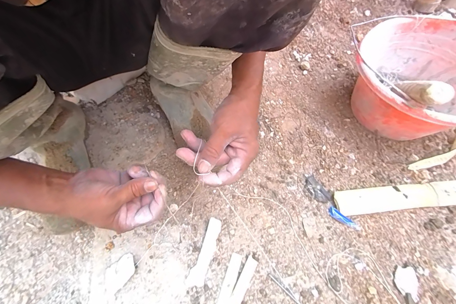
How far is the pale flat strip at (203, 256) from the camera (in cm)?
38.7
